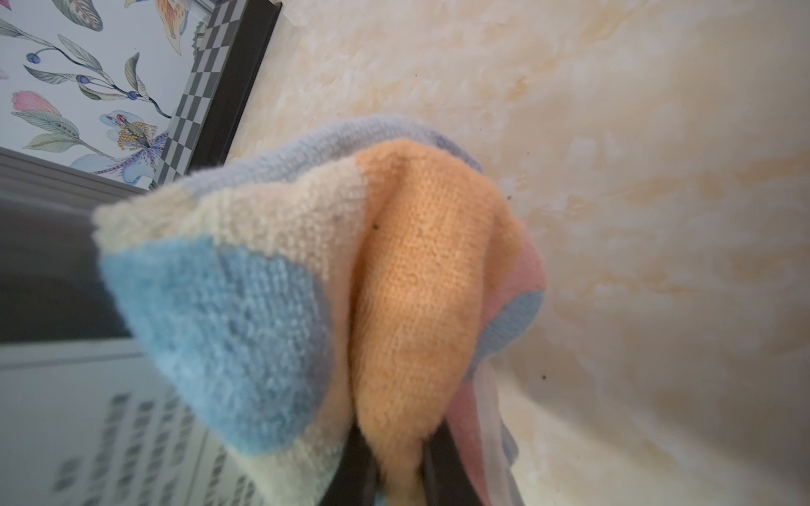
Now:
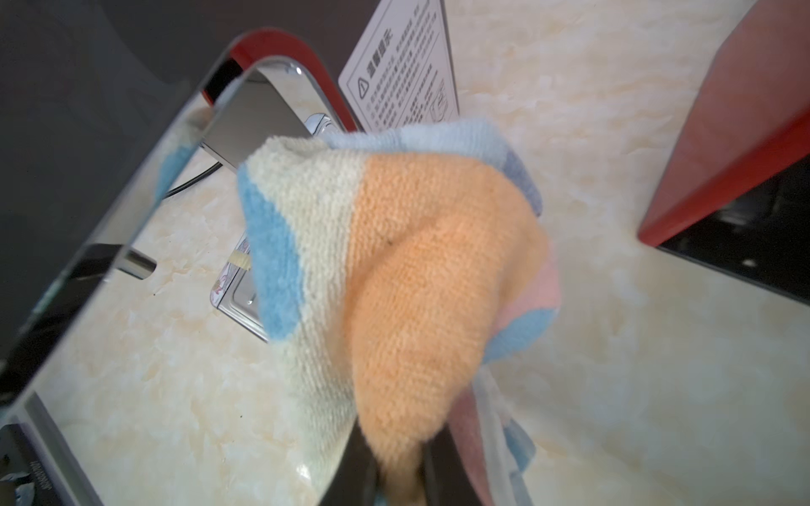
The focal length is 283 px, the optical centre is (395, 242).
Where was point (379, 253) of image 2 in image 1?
moved
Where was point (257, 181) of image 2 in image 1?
moved
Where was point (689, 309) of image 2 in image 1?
out of view
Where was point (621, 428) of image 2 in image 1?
out of view
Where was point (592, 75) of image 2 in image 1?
[676, 133]
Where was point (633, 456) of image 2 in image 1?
out of view
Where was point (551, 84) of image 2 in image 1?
[585, 158]
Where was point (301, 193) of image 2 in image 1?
moved
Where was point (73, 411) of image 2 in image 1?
out of view
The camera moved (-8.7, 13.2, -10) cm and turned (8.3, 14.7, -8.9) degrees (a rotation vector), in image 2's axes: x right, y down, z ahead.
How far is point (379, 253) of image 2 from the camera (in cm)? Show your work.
Same point in image 1: it moved, so can't triangulate
Estimated depth ≈ 7.1 cm
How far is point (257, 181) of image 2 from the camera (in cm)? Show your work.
Same point in image 1: it moved, so can't triangulate
Estimated depth ≈ 6.9 cm
